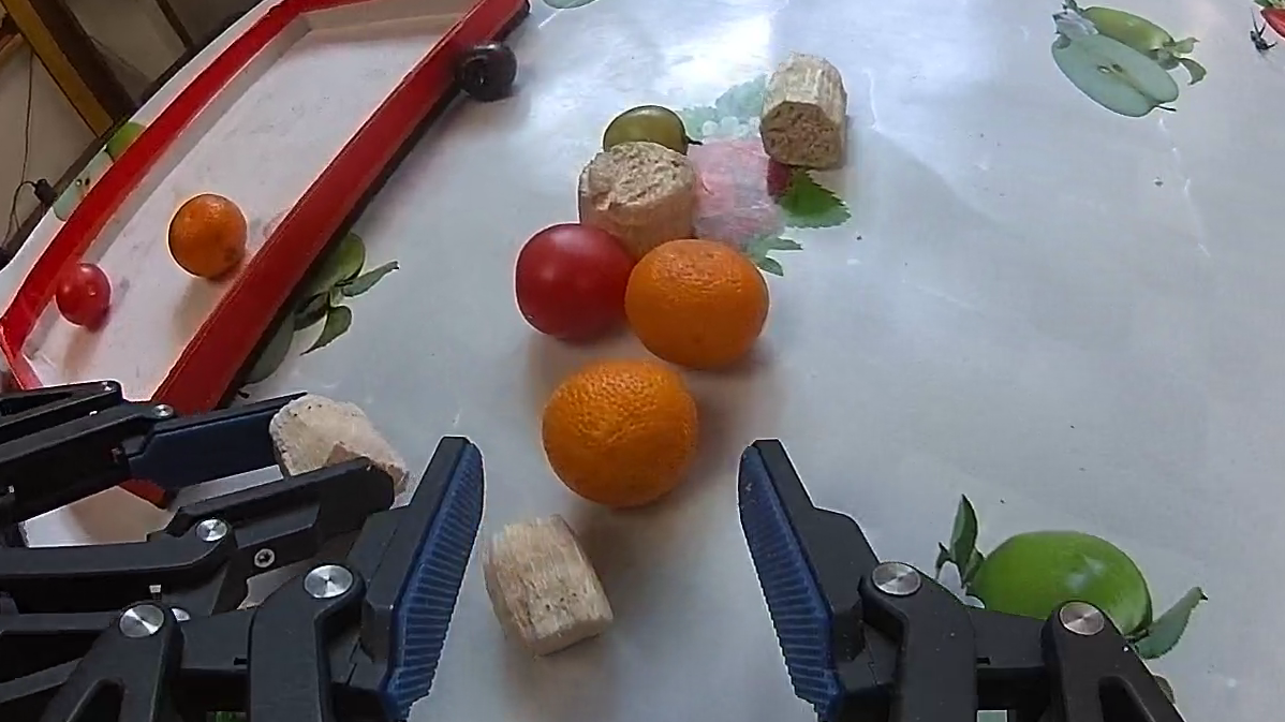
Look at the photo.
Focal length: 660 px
1. Would a person facing the camera see the green fruit at (x=1033, y=574) to the left of the orange at (x=622, y=424)? Format: JSON
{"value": "yes"}
2. Suppose the orange at (x=622, y=424) stays put and the green fruit at (x=1033, y=574) is blown toward it. Would the green fruit at (x=1033, y=574) drift to the right in the photo? Format: JSON
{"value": "no"}
3. Turning the picture 90 degrees anticlockwise into portrait, which half would hold the red-rimmed white tray at (x=307, y=108), the top or bottom? Format: JSON
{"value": "bottom"}
4. If pixel rows were numbered from the bottom of the photo upward, which of the tomato at (x=569, y=278) or the green fruit at (x=1033, y=574) would sit on a lower-numbered row? Format: JSON
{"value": "the green fruit"}
